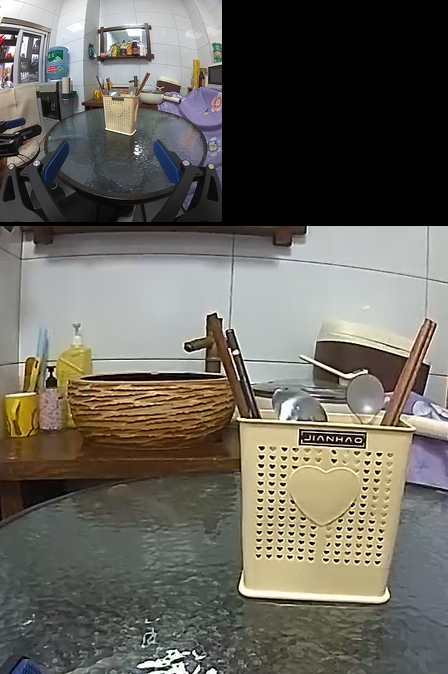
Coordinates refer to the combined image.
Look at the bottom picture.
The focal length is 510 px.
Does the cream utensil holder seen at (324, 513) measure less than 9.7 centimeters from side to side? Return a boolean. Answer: false
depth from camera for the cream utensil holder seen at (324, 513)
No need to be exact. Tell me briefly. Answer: About 42 centimeters.
